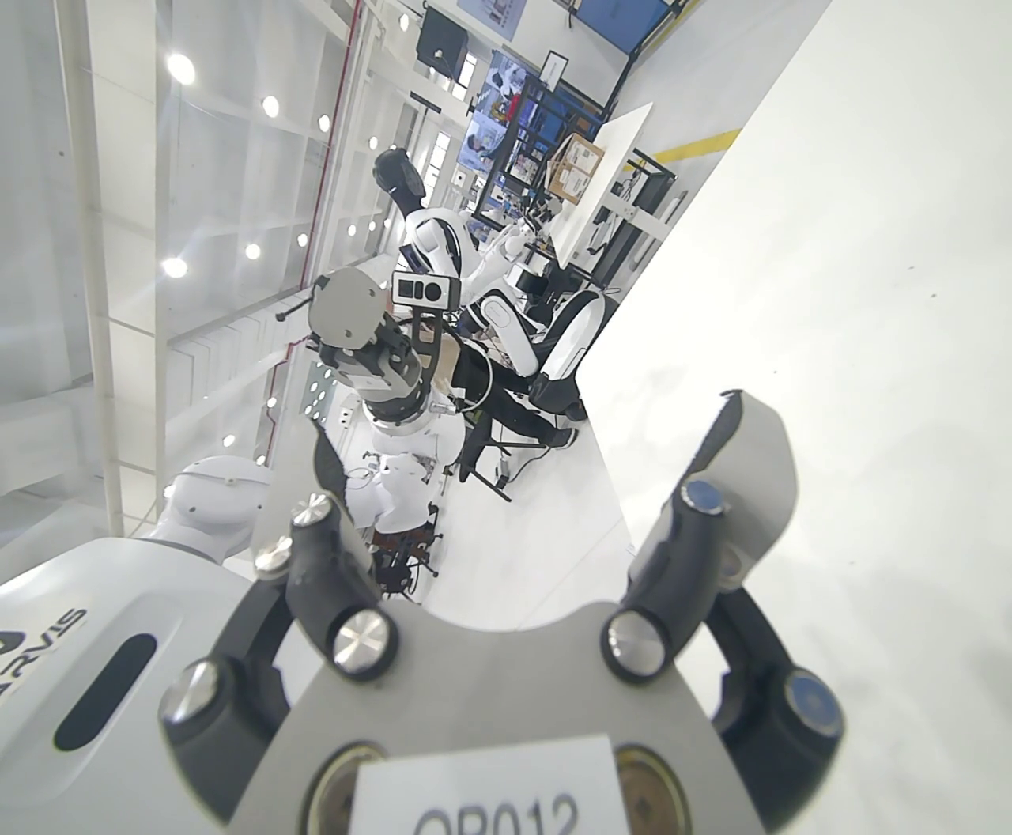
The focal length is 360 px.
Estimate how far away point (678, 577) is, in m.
0.063
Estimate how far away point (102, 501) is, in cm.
377.7
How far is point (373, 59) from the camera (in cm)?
444.7
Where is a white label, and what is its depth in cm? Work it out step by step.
Pixel: (560, 787)
Opposite edges: (356, 785), (618, 785)
Apparent size = 618 - 356 = 262 px
Real size ≈ 3.2 cm
Distance = focal length * real size / apparent size = 360 * 3.2 / 262 = 4.4 cm
